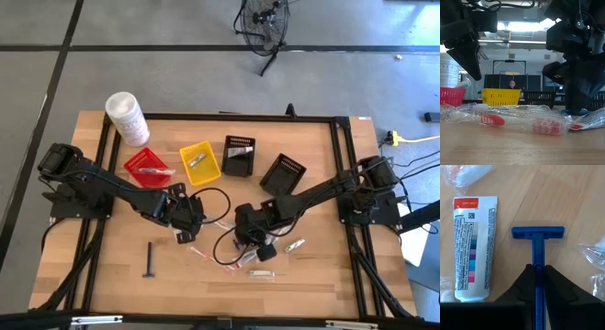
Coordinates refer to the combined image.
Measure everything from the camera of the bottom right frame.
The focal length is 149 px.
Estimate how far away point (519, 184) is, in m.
0.127
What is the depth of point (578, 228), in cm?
12.2
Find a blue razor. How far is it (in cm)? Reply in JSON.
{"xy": [537, 238], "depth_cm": 11.5}
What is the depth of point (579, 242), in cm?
12.1
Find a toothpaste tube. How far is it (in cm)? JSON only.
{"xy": [469, 247], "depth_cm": 11.0}
